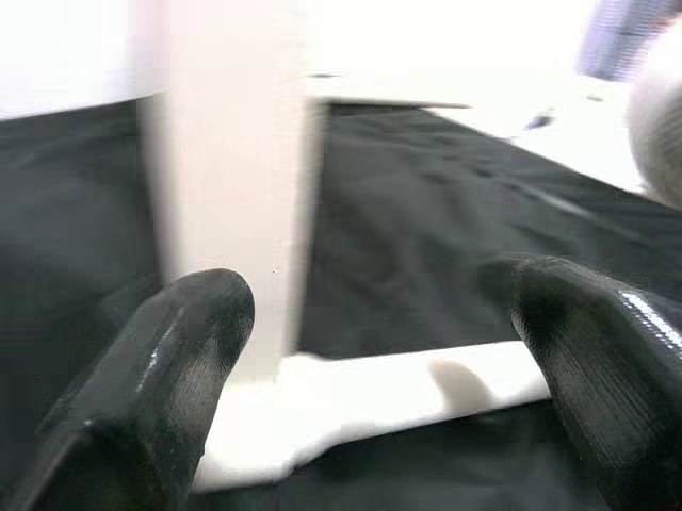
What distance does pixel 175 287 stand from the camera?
0.258ft

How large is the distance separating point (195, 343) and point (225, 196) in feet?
0.178

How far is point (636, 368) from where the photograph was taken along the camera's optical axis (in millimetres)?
62

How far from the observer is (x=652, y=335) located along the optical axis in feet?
0.202

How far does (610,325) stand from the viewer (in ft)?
0.220

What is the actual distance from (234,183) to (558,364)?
86 mm

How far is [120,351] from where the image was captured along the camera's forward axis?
62 mm

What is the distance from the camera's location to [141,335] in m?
0.065

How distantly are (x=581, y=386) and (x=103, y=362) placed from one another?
76 mm

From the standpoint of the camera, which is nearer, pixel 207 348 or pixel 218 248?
pixel 207 348

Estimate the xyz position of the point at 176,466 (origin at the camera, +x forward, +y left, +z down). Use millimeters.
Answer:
(66, 26, 32)

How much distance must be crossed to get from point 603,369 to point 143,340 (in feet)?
0.233

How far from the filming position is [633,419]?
2.46 inches

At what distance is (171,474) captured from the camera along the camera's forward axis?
65 mm

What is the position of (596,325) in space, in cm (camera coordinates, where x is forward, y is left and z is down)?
(7.0, -4.0, 1.1)

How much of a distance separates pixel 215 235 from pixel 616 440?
3.86 inches

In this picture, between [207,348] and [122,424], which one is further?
[207,348]

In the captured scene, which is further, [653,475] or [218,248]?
[218,248]

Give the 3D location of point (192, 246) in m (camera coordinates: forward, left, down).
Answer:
(0.116, 0.041, -0.002)

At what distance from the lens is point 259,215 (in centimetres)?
12.2

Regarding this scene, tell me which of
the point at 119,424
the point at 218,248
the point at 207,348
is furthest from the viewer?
the point at 218,248

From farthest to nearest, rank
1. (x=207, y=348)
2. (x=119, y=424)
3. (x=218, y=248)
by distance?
1. (x=218, y=248)
2. (x=207, y=348)
3. (x=119, y=424)
